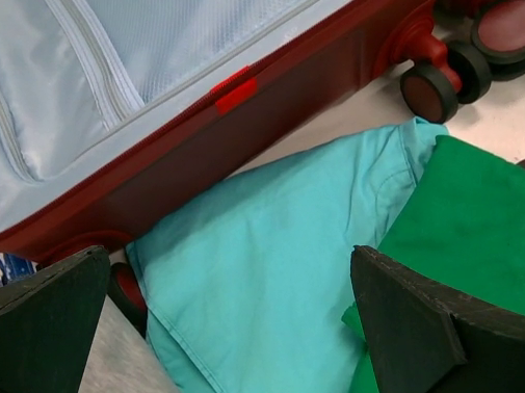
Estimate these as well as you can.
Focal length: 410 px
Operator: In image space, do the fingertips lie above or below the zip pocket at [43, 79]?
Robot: Below.
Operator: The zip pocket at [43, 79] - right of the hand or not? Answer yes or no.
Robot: No.
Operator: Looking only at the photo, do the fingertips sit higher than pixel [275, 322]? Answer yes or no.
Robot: Yes.
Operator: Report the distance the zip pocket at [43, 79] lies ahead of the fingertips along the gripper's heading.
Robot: 232 mm.
